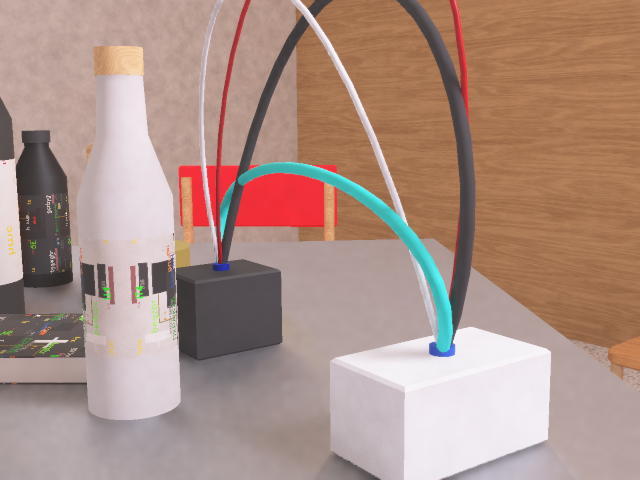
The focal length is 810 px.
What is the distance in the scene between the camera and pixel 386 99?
4162 mm

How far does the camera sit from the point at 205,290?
2.037 ft

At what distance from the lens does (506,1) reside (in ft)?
11.65

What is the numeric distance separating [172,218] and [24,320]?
230 mm

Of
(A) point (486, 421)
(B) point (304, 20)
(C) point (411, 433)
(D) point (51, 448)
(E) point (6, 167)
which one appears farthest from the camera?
(E) point (6, 167)

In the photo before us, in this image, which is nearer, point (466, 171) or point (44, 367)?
point (466, 171)

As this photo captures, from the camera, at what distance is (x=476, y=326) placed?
718mm

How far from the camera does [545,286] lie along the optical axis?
3.56 metres

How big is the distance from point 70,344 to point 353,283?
0.37 m

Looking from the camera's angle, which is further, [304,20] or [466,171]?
[304,20]

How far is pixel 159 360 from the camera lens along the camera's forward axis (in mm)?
512

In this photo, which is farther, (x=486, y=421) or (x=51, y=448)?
(x=51, y=448)

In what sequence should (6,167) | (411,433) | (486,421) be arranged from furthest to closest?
(6,167)
(486,421)
(411,433)

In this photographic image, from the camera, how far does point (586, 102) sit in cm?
331.6

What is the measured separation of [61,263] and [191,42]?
3483 mm

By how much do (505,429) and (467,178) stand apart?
0.472ft

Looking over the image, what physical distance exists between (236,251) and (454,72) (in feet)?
2.37

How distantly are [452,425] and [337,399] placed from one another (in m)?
0.07

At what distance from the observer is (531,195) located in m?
3.57

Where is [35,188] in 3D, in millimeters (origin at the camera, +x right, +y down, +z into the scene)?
(-308, -56, 874)

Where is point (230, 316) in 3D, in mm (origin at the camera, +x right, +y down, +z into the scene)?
(-71, 60, 637)

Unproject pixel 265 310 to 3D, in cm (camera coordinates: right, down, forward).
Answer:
(-4.4, 5.7, 65.5)

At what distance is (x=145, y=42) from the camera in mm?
4027
